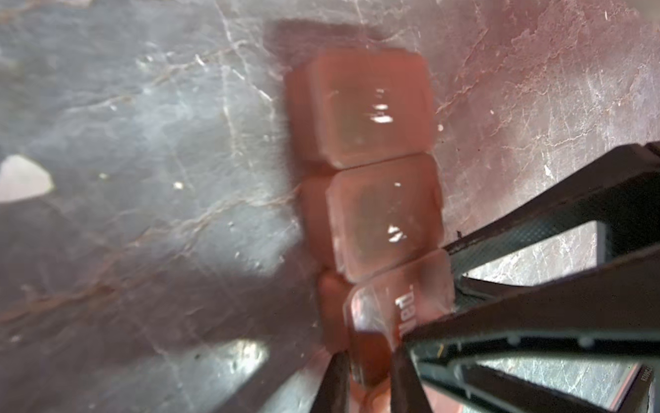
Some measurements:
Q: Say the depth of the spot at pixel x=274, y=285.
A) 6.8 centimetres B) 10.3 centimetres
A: B)
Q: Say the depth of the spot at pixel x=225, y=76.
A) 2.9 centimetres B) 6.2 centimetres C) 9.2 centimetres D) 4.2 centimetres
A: C)
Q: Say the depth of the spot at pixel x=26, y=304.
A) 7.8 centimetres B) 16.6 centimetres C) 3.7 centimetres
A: A)
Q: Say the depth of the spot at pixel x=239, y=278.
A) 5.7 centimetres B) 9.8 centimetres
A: B)
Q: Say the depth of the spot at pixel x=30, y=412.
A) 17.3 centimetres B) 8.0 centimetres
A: B)
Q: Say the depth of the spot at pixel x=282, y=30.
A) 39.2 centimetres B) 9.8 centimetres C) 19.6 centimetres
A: B)
